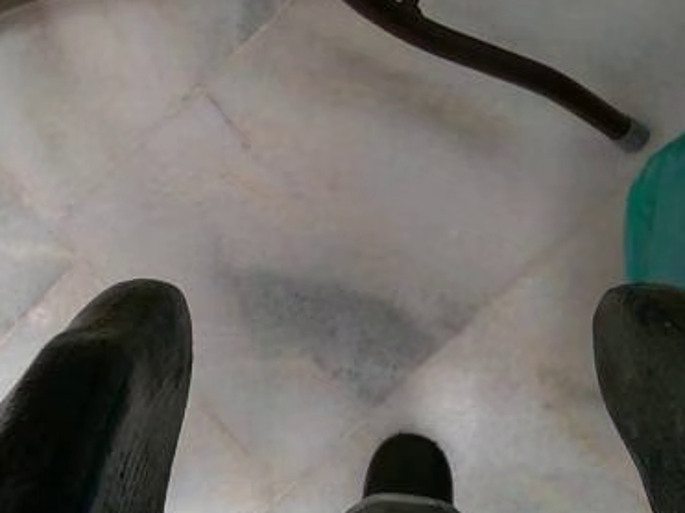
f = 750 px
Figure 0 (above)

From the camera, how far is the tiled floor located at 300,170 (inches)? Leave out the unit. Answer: 26.4
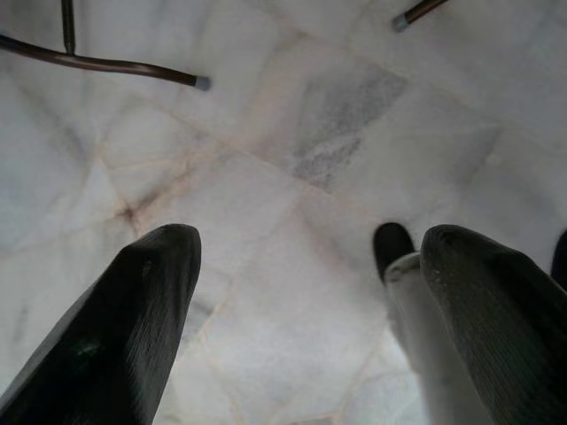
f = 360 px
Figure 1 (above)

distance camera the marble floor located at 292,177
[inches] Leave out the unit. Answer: 26.9
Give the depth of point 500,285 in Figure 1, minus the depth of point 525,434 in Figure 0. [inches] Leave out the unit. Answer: -21.9
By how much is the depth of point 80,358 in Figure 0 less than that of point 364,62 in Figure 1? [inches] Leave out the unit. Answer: 23.5
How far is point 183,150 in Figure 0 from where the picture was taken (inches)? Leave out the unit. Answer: 26.8
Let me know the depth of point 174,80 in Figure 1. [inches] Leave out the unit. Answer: 26.3
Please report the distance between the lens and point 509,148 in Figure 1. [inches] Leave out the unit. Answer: 24.4
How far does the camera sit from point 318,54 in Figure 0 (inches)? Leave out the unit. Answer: 27.0
